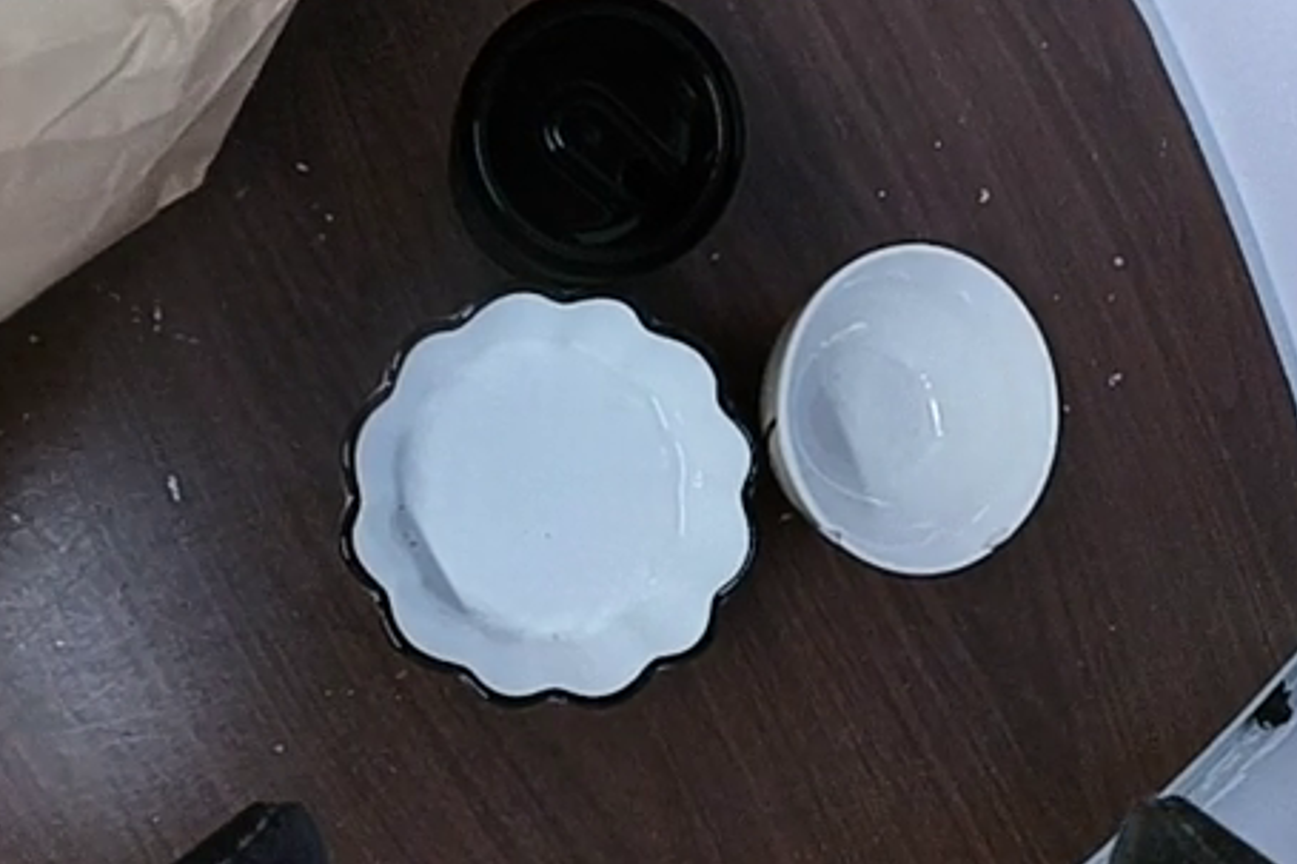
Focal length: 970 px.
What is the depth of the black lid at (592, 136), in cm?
30.0
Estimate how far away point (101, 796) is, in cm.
28.4
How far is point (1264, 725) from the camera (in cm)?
50.5
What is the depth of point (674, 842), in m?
0.356
